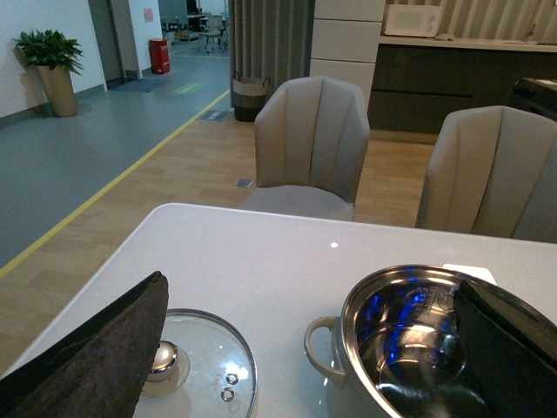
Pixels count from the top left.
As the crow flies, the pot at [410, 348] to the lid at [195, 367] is 11.1in.
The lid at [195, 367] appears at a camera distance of 18.2in.
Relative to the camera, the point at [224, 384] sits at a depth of 17.5in.
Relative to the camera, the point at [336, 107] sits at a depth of 56.5in.
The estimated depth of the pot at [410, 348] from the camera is 17.5in.
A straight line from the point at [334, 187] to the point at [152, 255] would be 39.7in long.
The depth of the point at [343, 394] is 13.7in.
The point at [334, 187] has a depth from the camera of 60.7in.
